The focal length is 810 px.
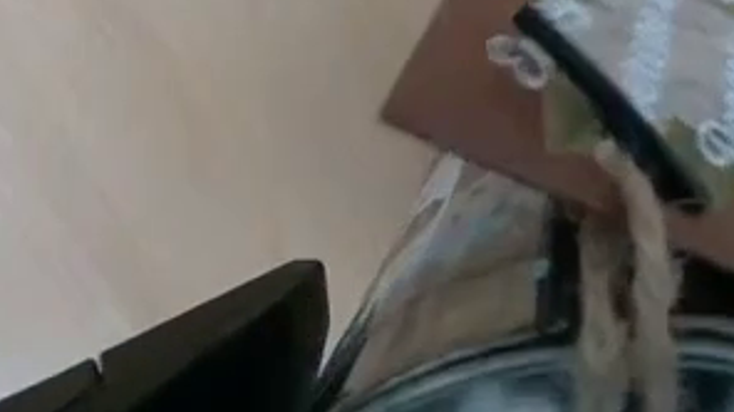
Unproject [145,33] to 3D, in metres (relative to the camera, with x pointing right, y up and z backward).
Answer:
(-0.040, 0.032, -0.159)

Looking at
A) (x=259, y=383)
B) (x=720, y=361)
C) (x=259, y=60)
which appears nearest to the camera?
(x=720, y=361)

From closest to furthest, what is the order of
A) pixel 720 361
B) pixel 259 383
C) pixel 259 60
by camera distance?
1. pixel 720 361
2. pixel 259 383
3. pixel 259 60

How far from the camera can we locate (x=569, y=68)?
0.253 ft

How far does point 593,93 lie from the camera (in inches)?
2.95

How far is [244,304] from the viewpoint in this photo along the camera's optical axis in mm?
96

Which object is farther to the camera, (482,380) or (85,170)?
(85,170)

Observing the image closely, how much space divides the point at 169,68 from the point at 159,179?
0.078 ft

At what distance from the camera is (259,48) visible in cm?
15.4

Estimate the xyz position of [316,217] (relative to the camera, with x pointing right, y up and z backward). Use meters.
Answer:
(-0.009, -0.002, -0.165)

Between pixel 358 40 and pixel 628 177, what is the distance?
0.284 ft

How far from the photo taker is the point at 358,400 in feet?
0.239

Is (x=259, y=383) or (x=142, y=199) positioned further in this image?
(x=142, y=199)

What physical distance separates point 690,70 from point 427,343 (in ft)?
0.131

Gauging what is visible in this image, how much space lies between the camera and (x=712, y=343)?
0.062 metres

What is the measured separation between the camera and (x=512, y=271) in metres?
0.077

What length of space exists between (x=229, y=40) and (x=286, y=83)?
1.3cm

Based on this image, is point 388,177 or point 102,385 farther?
point 388,177

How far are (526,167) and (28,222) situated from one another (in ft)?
0.464

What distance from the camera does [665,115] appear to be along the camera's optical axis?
0.075 m

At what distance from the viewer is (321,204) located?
16.4 centimetres

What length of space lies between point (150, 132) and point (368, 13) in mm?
51

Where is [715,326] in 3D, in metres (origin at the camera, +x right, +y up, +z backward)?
(0.029, -0.010, -0.063)
